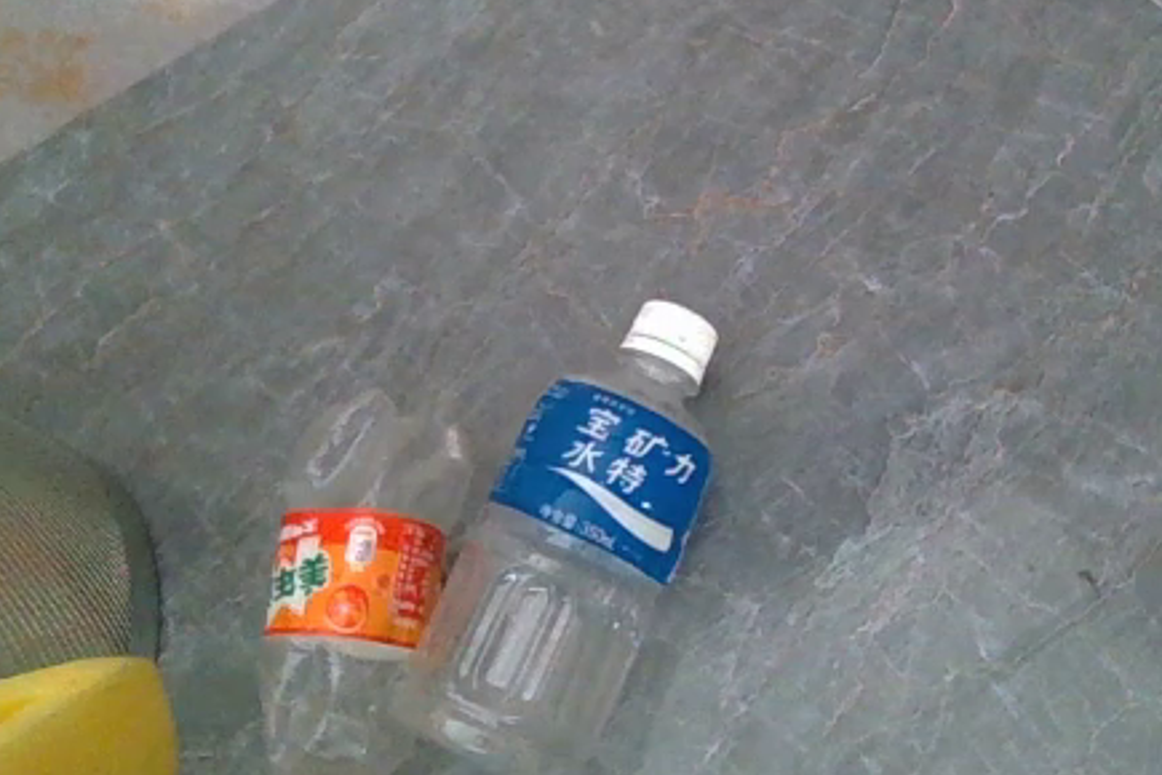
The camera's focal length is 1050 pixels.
Between saying the orange-labelled bottle located at (x=348, y=648) is on the photo's right and saying it is on the photo's left, which is the mistake, the first or the second? the first
To spot the orange-labelled bottle located at (x=348, y=648) near the end of an edge-to-edge sweep of the photo, should the sweep begin at the left or right edge? right
